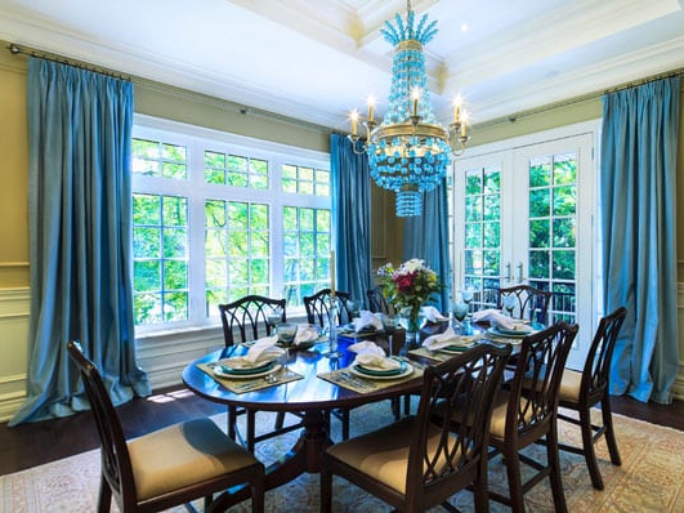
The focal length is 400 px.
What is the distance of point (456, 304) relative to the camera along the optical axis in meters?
2.58

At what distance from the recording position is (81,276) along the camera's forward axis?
309 centimetres

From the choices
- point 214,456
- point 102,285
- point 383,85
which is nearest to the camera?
point 214,456

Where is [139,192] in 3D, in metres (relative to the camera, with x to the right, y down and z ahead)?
(-1.76, -0.56, 3.56)

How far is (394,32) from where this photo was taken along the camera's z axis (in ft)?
8.69

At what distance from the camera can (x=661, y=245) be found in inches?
125

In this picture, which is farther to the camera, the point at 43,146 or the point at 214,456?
the point at 43,146

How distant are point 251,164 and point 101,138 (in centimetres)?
141

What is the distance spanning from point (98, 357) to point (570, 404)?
3.27m

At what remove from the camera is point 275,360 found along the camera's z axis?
1868mm

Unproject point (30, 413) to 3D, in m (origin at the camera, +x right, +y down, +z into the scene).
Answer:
(-2.21, 1.11, 2.92)

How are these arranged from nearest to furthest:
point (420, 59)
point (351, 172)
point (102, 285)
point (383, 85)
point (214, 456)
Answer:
point (214, 456) → point (420, 59) → point (102, 285) → point (383, 85) → point (351, 172)

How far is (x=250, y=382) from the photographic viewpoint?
166 centimetres

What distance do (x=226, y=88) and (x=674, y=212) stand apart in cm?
399

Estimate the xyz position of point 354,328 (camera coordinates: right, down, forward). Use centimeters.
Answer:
(9, 46, 261)

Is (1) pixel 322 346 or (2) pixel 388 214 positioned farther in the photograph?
(2) pixel 388 214

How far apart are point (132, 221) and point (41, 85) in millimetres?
1123

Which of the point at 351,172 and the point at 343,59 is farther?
the point at 351,172

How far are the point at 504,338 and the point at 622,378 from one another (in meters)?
1.83

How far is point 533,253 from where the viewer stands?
4.08m

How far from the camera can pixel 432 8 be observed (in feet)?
9.43

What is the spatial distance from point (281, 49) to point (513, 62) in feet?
6.70

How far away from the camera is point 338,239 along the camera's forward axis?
461cm
